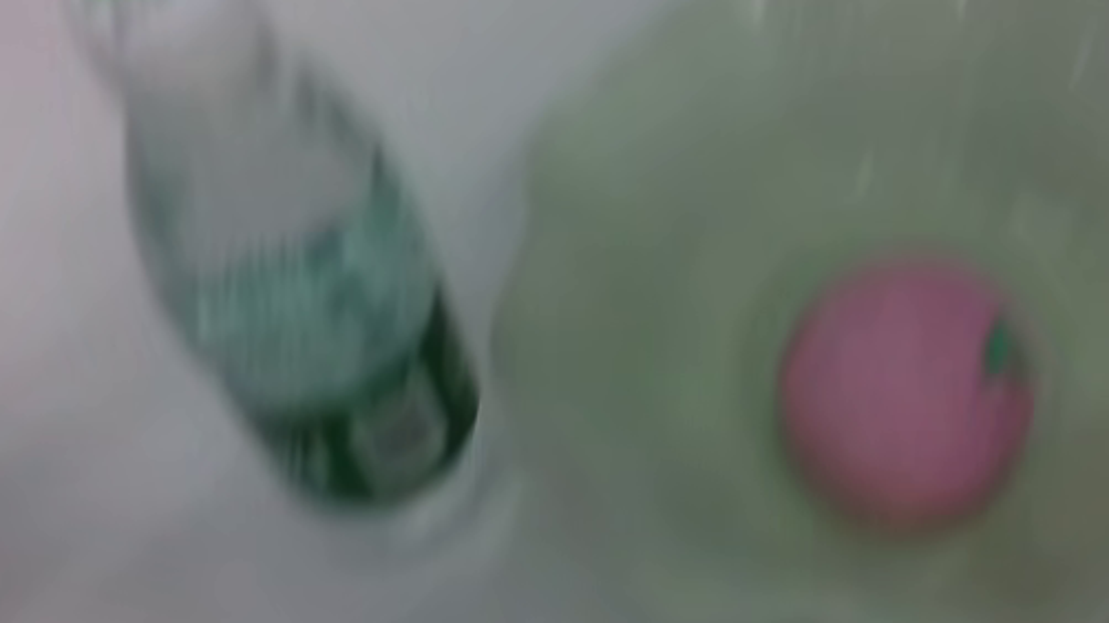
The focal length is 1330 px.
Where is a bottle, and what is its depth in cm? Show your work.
Position in the image: (279, 233)
Endpoints: (147, 268), (384, 149)
Apparent size = sqrt((384 - 147)^2 + (268 - 149)^2) = 265 px
Physical size: about 5.6 cm
Depth = focal length * physical size / apparent size = 1330 * 5.6 / 265 = 28.1 cm
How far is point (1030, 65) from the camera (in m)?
0.39
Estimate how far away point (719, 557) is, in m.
0.33
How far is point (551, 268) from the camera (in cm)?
34.7
